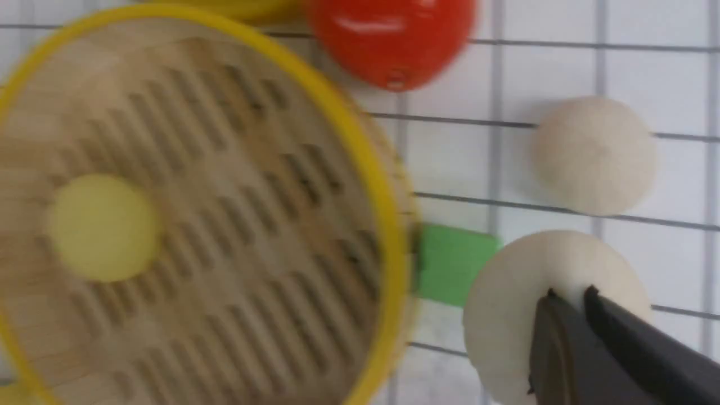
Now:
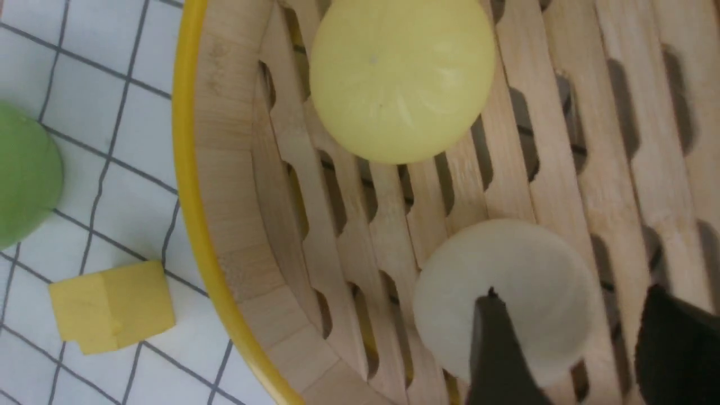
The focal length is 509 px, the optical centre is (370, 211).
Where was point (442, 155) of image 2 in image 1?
[169, 267]
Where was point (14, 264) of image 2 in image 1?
out of view
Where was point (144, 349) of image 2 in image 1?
out of view
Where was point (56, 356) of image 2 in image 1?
out of view
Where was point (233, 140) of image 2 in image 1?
[30, 288]
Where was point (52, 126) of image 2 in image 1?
out of view
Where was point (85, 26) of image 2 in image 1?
out of view
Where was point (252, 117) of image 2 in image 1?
[44, 269]
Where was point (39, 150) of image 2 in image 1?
out of view
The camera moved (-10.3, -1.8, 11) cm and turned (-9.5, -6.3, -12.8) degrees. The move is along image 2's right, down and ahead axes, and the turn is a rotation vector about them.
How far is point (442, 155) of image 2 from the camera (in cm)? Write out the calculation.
Same point in image 1: (169, 267)
Lens distortion: small
Corrected for the turn = (169, 267) rotated by (9.5, 6.3, 12.8) degrees = (233, 144)
Disparity in x = 233 - 442 = -209 px
Pixels from centre = 233 - 370 = -137 px
Depth = (focal length × move right - pixels from centre × move ahead) / disparity = (509 × (-10.3) - (-137) × 11) / (-209) = (-5242.7 - (-1507)) / (-209) = -3735.7 / (-209) = 17.9 cm
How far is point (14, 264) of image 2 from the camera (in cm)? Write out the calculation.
Same point in image 1: out of view, so can't triangulate
Depth by eye ≈ 30.0 cm
